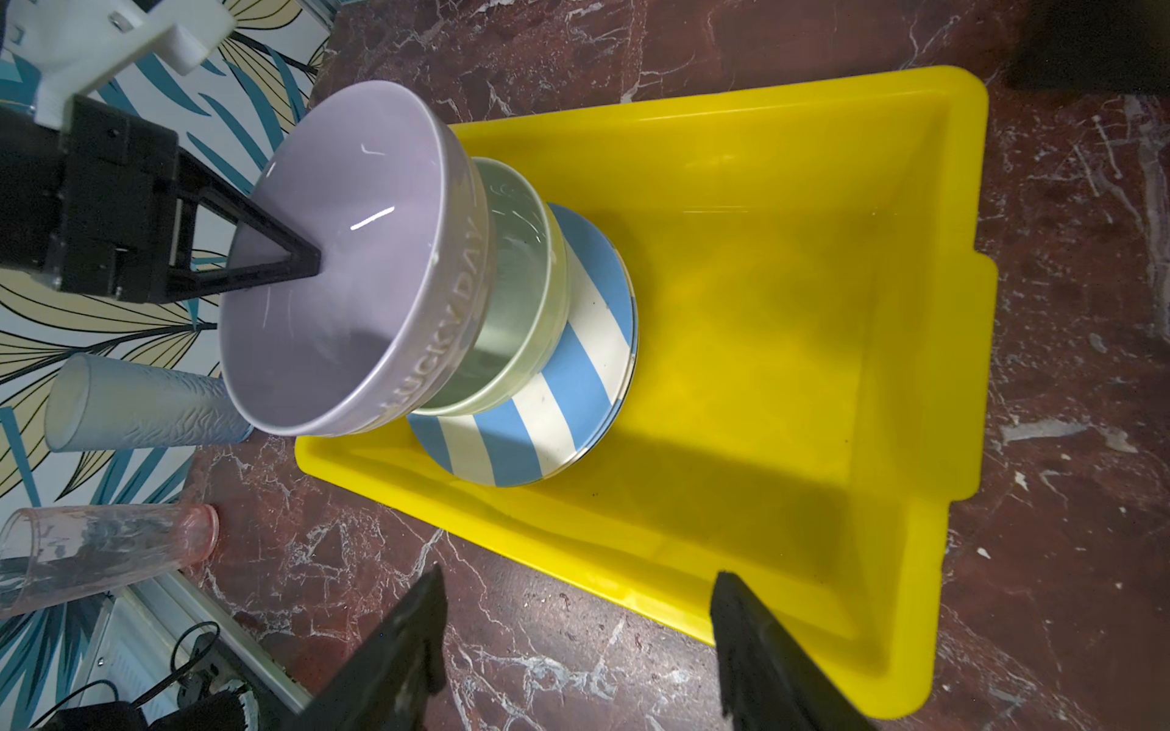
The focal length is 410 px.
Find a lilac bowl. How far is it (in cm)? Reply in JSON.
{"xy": [347, 343], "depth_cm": 23.7}
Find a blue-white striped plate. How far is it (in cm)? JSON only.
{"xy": [506, 448], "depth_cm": 29.2}
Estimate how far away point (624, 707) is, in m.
0.27
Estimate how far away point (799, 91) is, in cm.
19.8
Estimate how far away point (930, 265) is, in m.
0.17
